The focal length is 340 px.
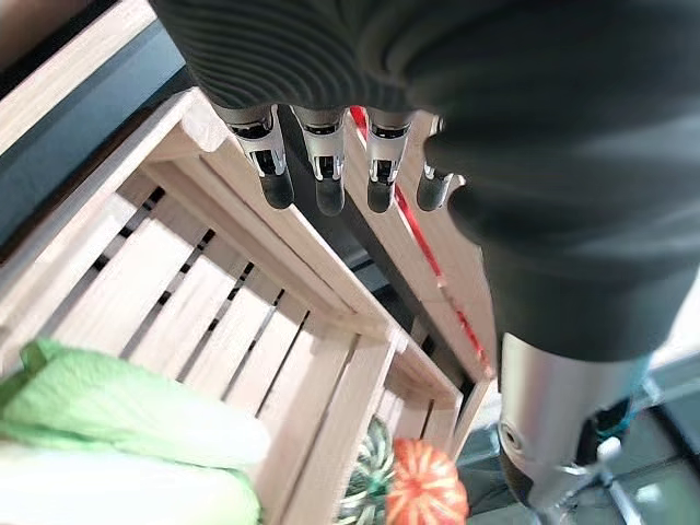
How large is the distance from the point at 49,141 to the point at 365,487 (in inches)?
24.40

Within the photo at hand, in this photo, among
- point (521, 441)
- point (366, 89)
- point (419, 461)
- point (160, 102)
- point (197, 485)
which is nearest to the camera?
point (366, 89)

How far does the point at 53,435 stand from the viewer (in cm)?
28.8

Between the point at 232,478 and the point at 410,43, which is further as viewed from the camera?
the point at 232,478

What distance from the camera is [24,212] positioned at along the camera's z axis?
0.217m

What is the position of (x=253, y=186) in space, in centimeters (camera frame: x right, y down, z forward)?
(-12.6, -11.7, 41.4)

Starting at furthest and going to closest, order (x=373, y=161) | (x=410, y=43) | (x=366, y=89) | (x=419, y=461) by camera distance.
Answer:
(x=419, y=461) → (x=373, y=161) → (x=366, y=89) → (x=410, y=43)

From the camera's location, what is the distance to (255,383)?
0.555 metres

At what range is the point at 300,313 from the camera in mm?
614

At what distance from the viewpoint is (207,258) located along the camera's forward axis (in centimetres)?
46.4

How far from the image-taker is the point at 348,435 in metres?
0.525

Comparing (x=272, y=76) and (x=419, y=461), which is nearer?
(x=272, y=76)

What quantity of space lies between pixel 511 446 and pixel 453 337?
0.700m

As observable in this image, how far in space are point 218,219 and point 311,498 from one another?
16.48 inches

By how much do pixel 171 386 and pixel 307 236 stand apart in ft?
0.792

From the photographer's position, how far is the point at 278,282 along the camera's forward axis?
0.561 meters

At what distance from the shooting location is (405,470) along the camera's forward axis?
73.4cm

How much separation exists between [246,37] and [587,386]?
111 mm

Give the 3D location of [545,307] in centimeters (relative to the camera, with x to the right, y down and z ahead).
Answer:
(4.1, 0.5, 7.5)

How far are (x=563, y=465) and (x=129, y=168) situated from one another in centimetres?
30.6

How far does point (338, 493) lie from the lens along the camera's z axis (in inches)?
19.26

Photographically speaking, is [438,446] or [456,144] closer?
[456,144]

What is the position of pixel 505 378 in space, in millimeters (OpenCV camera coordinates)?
(46, 30, 106)
